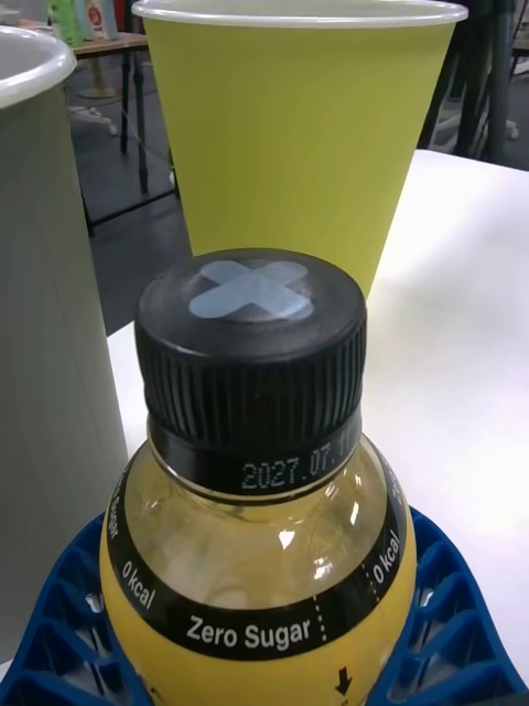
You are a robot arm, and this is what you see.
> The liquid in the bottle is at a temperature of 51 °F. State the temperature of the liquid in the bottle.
51 °F
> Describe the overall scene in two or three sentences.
A bottle with a black cap and a yellow lower part is held between blue, ribbed gripper fingers in the foreground. Behind it are a yellow-green cup-shaped container and, at the left, a gray one, near a white tabletop. A dark floor and another table with items on it are visible in the background.
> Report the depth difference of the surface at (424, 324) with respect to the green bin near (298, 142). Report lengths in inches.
6.1
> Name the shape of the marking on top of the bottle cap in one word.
Cross
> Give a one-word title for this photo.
Bottle
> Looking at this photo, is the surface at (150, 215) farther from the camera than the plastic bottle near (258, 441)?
Yes
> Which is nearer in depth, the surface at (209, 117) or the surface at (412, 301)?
surface at (209, 117)
